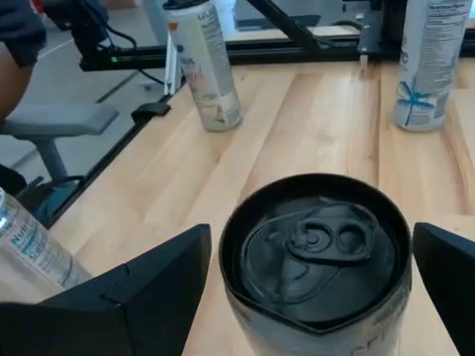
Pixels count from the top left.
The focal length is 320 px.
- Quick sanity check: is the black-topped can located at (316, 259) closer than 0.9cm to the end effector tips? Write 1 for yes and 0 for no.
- 0
